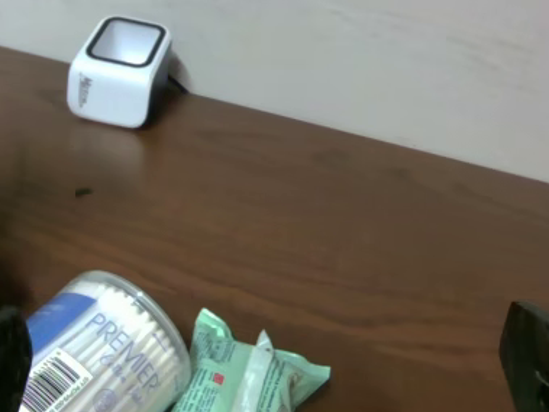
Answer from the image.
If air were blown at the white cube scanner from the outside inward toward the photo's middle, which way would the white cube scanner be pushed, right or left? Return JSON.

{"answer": "right"}

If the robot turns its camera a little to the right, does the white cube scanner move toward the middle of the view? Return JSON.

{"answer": "no"}

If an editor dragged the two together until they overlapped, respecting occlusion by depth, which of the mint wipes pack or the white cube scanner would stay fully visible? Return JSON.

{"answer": "the mint wipes pack"}

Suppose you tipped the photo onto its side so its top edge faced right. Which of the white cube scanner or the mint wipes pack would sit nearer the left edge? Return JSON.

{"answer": "the mint wipes pack"}

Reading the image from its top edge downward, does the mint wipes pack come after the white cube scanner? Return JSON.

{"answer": "yes"}

